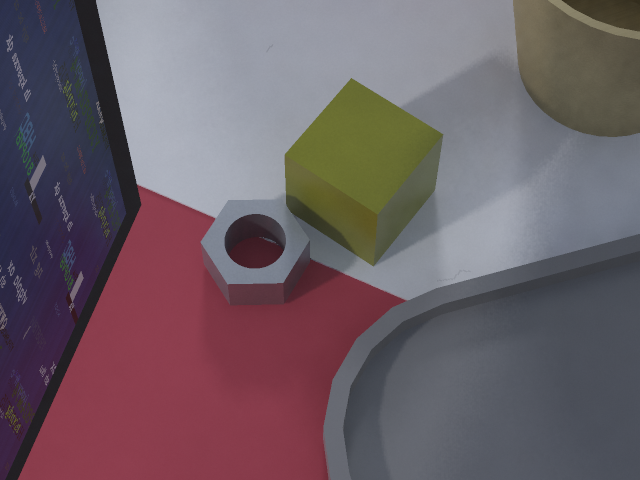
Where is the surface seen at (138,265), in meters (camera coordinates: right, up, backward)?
(-0.063, -0.009, -0.500)

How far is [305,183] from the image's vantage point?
48.2 centimetres

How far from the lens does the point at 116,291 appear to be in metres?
0.495

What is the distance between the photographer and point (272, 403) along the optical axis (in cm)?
47.6

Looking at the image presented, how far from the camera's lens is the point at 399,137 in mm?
479

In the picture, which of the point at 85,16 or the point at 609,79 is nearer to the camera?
the point at 85,16

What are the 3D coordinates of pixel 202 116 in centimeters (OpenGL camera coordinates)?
(-4.3, 4.6, -52.7)

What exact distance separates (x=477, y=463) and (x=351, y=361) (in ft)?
0.172

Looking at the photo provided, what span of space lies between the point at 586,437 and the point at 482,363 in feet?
0.137

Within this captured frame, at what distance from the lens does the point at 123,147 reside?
1.200 ft

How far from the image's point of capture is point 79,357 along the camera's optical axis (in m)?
0.484

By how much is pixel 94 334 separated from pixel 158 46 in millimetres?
120

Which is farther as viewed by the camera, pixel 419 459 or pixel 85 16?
pixel 419 459

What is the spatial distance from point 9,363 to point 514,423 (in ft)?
0.649

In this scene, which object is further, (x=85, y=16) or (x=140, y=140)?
(x=140, y=140)

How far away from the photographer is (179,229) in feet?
1.662

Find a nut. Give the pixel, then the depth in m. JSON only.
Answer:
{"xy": [250, 225], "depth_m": 0.496}

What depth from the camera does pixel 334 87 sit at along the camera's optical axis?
53.3 cm
